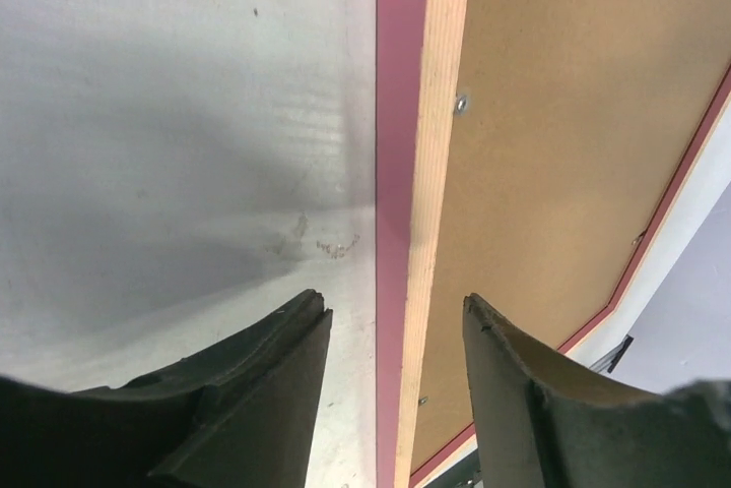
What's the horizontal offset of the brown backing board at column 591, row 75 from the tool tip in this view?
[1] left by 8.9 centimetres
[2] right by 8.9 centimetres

2

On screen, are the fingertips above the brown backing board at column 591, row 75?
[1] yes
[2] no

2

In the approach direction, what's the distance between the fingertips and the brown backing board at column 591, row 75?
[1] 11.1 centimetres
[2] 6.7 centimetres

1

